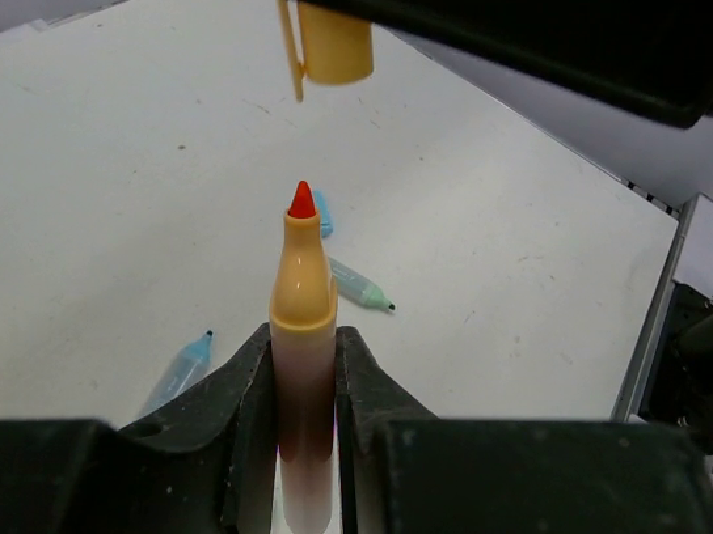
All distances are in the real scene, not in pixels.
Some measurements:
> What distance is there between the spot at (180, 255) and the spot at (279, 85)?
Around 0.269 meters.
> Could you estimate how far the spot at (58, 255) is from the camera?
Around 0.404 meters.
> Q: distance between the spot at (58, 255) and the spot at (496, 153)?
Around 0.499 meters.
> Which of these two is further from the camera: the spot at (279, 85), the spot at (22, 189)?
The spot at (279, 85).
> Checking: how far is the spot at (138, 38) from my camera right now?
Around 0.579 meters.
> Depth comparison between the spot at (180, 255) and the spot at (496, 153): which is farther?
The spot at (496, 153).
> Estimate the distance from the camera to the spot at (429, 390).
Around 0.437 meters.
